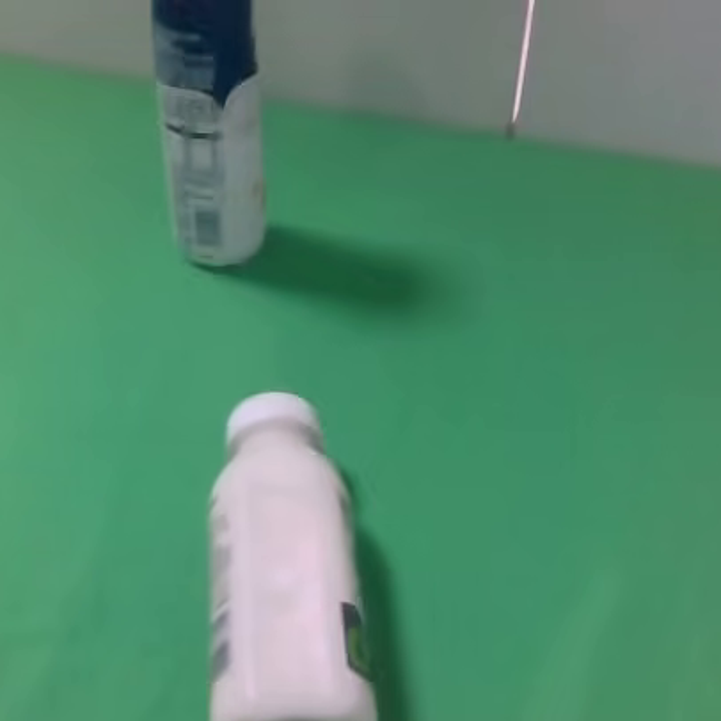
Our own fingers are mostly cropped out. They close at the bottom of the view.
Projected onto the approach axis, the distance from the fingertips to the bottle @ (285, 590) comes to 223 mm.
